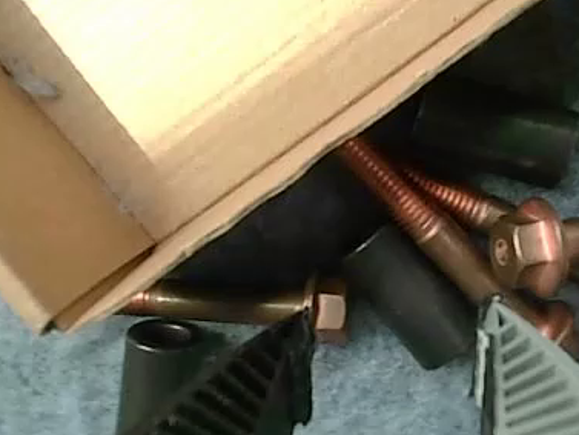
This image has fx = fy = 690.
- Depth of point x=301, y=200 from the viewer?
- Around 17.5 cm.
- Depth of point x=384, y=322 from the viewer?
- Around 16.4 cm.
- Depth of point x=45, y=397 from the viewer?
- Around 19.3 cm.
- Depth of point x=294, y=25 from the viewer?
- Around 16.7 cm.
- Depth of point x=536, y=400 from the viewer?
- Around 9.9 cm.
